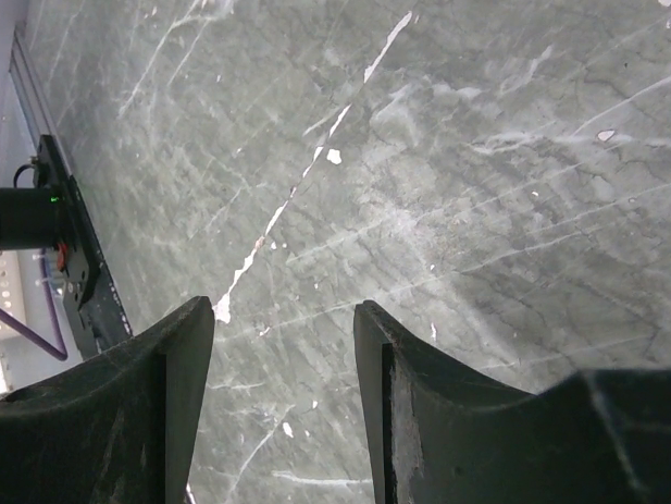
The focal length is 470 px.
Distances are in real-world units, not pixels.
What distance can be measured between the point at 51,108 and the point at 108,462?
1.805ft

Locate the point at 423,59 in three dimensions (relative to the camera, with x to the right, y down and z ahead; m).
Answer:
(0.032, -0.071, 0.175)

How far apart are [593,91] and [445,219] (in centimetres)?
5.9

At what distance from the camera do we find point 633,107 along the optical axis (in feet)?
0.434

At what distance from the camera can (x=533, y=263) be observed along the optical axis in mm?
154

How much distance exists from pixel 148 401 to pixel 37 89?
0.593m

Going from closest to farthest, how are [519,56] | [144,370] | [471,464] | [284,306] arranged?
1. [471,464]
2. [144,370]
3. [519,56]
4. [284,306]

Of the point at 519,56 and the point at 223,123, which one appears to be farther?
the point at 223,123

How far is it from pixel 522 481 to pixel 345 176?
17.1 centimetres

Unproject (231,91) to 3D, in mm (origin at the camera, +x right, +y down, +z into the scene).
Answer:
(-59, -89, 259)

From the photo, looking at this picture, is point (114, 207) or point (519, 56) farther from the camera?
point (114, 207)

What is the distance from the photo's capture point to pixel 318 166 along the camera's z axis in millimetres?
216

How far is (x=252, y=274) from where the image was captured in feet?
0.844

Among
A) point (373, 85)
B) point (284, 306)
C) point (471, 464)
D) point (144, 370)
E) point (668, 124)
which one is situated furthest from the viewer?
point (284, 306)

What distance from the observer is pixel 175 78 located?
0.301m

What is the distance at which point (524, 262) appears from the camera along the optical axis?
155mm

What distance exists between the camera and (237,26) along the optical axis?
251 millimetres

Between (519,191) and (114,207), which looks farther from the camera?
(114,207)

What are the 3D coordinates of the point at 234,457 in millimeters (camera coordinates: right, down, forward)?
(-62, 126, 284)

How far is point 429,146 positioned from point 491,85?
0.029m

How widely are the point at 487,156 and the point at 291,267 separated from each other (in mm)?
110

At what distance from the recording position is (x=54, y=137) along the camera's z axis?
495 mm

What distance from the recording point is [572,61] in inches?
5.57
